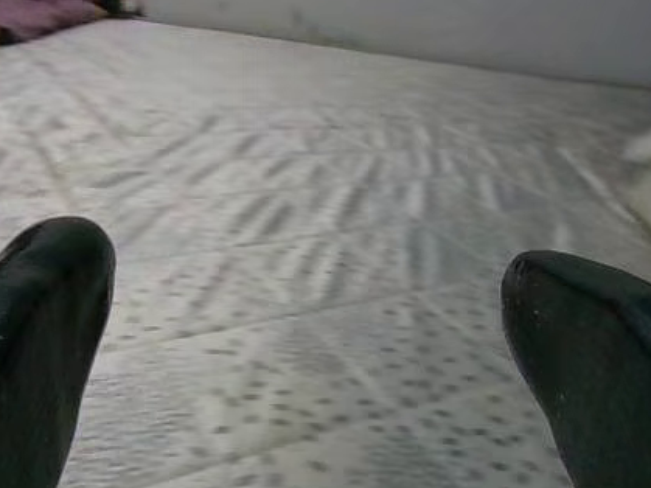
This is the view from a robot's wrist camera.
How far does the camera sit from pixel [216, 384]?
351mm.
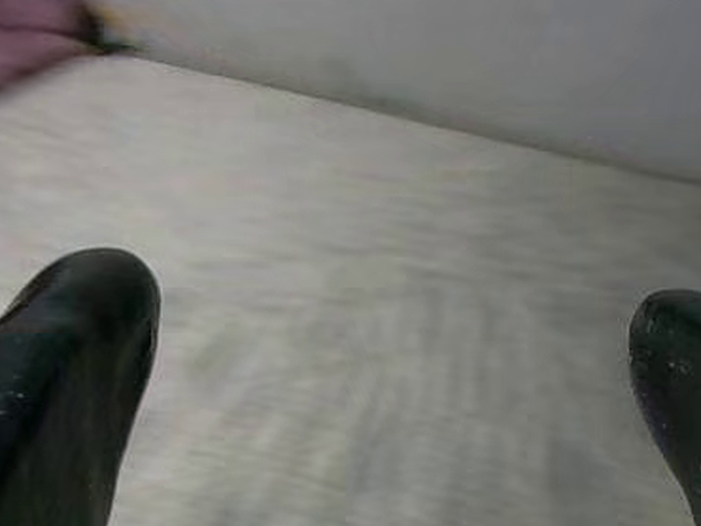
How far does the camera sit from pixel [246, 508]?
530mm.
